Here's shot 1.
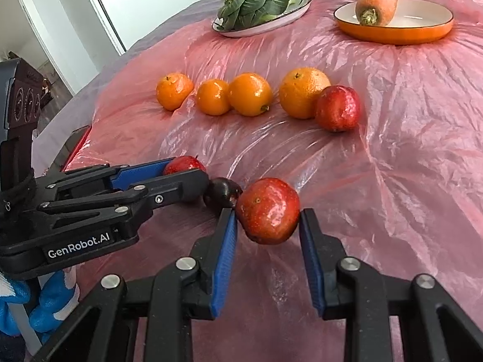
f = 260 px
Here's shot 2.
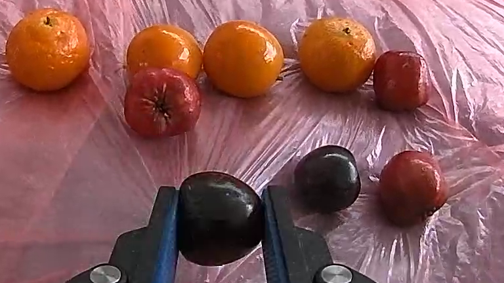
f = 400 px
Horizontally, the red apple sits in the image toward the left.
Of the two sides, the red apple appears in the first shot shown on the right.
